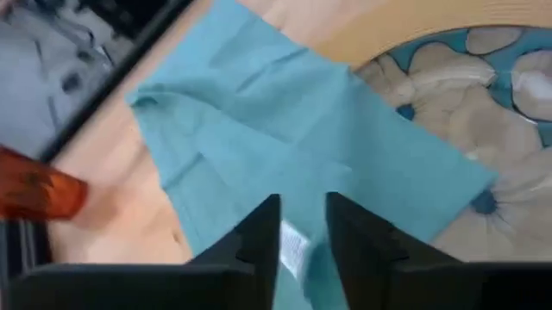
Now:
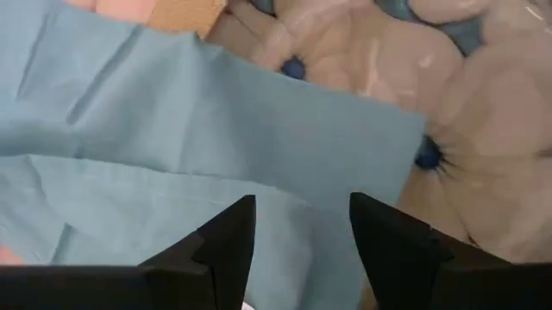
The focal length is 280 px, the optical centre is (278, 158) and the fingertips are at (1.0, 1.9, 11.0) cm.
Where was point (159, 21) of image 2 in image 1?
[323, 50]
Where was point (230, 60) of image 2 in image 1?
[366, 91]
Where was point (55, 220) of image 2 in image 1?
[192, 147]
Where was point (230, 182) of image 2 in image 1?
[331, 163]
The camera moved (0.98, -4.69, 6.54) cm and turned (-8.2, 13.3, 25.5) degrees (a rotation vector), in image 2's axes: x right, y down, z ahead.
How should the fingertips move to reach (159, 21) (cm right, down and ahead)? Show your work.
Match in image 1: (323, 50)
Lens distortion: small
Without the rotation = (323, 50) rotated by (8.2, -13.3, -25.5) degrees = (196, 6)
Shift in x = 196 - 159 = 37 px
Pixels from centre = 196 - 278 = -82 px
Depth = (focal length * move right - pixels from centre * move ahead) / shift = (280 * 0.98 - (-82) * 6.54) / 37 = (274.4 - (-536.28)) / 37 = 810.68 / 37 = 21.9 cm
Right of the camera = (x - centre x) * depth / focal length = (159 - 278) * 21.9 / 280 = -9.3 cm
Down from the camera = (y - centre y) * depth / focal length = (21 - 158) * 21.9 / 280 = -10.7 cm
Offset = (right, down, depth) - fingertips = (-9.3, -10.7, 21.9) - (1.0, 1.9, 11.0) = (-10.3, -12.6, 10.9) cm
Between the fingers? no
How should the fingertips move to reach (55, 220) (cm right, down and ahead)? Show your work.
Match in image 1: (192, 147)
Lens distortion: small
Without the rotation = (192, 147) rotated by (8.2, -13.3, -25.5) degrees = (110, 162)
Shift in y = 162 - 220 = -58 px
Pixels from centre = 162 - 158 = 4 px
Depth = (focal length * move down - pixels from centre * move ahead) / shift = (280 * (-4.69) - 4 * 6.54) / (-58) = (-1313.2 - 26.16) / (-58) = -1339.36 / (-58) = 23.1 cm
Right of the camera ≈ -18.6 cm
Down from the camera ≈ 5.2 cm
Offset = (right, down, depth) - fingertips = (-18.6, 5.2, 23.1) - (1.0, 1.9, 11.0) = (-19.6, 3.3, 12.1) cm
Between the fingers? no
